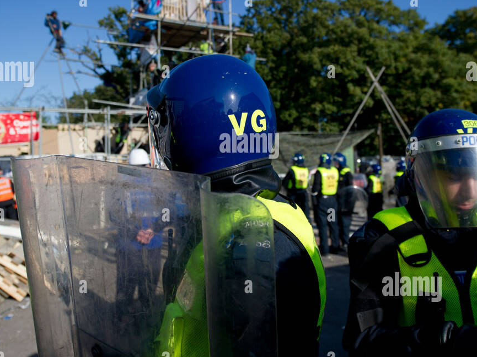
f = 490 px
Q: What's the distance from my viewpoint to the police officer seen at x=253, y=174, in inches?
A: 48.1
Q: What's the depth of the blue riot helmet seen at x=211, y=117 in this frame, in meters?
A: 1.262
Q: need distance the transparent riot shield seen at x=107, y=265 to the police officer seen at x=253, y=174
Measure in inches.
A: 16.5
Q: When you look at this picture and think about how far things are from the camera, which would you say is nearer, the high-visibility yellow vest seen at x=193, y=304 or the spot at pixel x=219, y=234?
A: spot at pixel x=219, y=234
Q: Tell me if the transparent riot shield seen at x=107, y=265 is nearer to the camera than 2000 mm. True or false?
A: true
